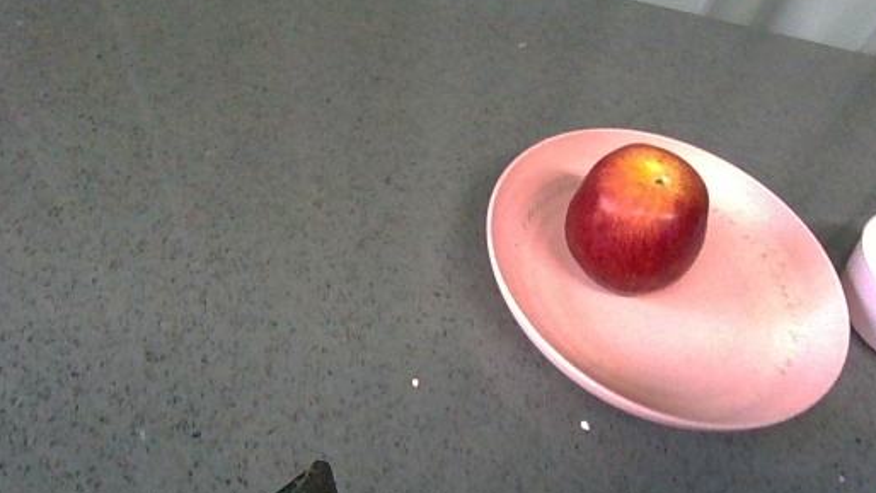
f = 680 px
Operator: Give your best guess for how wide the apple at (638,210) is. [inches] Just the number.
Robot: 2.9
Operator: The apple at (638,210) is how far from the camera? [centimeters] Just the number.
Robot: 34.3
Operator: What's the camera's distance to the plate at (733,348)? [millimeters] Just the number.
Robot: 389
